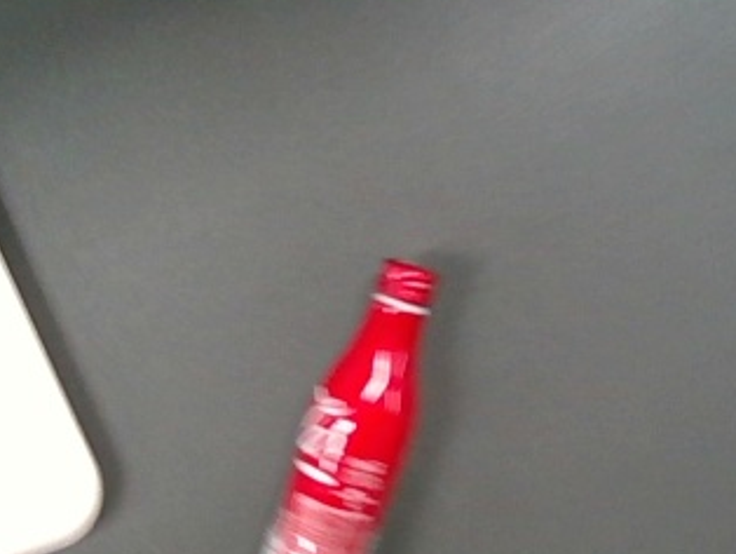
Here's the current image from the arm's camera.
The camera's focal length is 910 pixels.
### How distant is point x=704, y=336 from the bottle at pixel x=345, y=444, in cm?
About 19.5 cm

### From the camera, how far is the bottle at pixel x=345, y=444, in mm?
About 428 mm

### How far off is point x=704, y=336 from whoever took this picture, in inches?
About 18.2 in

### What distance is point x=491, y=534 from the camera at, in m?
About 0.473 m

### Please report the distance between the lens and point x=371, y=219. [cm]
About 47.2 cm

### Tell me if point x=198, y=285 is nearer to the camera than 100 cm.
Yes

